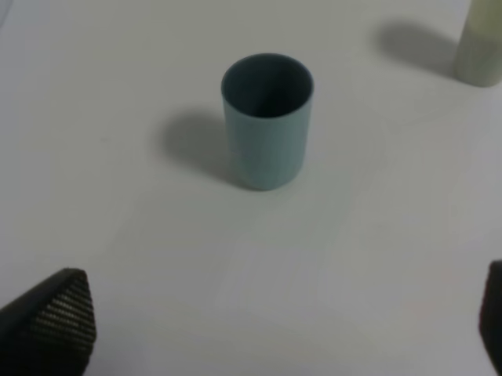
Planning a pinch grasp: is the teal cup narrower than the 10 cm finger gap?
Yes.
Measure longest side of the teal cup. In centimeters, please. Tell me briefly.
Probably 10.6 cm.
